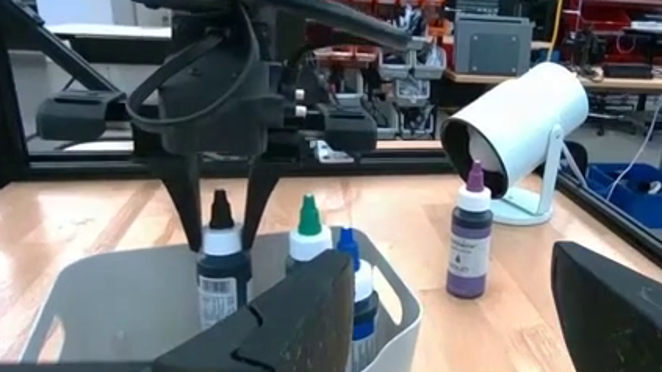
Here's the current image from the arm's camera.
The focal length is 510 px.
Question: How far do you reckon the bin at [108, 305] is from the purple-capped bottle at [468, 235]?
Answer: 0.267 m.

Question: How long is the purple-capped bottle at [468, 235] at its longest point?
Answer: 0.122 m.

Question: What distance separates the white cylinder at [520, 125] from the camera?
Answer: 0.552 m.

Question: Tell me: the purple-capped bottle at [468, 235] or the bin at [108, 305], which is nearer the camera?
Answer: The bin.

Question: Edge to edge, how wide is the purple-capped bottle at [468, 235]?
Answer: 0.033 m.

